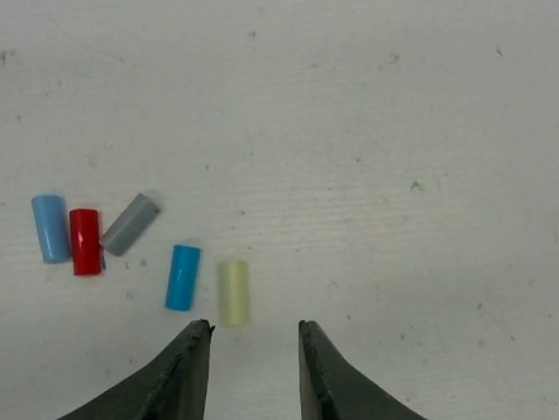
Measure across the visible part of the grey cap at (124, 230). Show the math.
True size ~ 3.0 cm
Opposite edges: (107, 251), (150, 201)
Apparent size = sqrt((150 - 107)**2 + (251 - 201)**2) = 66 px
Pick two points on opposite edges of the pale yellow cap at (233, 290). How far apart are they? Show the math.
True size ~ 3.1 cm
Opposite edges: (233, 259), (235, 325)
Apparent size = sqrt((235 - 233)**2 + (325 - 259)**2) = 66 px
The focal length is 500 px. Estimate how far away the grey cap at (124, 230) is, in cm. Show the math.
Depth = focal length * true size / apparent size = 500 * 3.0 / 66 = 22.7 cm
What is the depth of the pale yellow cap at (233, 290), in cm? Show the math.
Depth = focal length * true size / apparent size = 500 * 3.1 / 66 = 23.5 cm
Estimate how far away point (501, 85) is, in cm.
26.2
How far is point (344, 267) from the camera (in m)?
0.24
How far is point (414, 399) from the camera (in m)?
0.24
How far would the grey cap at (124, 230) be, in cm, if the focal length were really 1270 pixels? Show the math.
Depth = focal length * true size / apparent size = 1270 * 3.0 / 66 = 57.7 cm
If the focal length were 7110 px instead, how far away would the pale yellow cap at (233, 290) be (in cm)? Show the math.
Depth = focal length * true size / apparent size = 7110 * 3.1 / 66 = 334.0 cm
